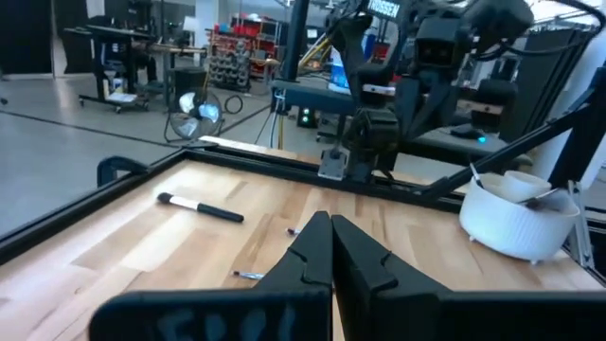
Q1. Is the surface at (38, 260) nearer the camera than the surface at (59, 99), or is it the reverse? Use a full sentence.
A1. In this photo, of the surface at (38, 260) and the surface at (59, 99), the one closer to the camera is the surface at (38, 260).

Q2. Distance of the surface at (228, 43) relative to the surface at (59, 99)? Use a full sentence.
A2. The 3D distance between the surface at (59, 99) and the surface at (228, 43) comes to 2.31 m.

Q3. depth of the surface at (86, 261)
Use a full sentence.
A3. Along the camera's viewing axis, the surface at (86, 261) is 0.33 m out.

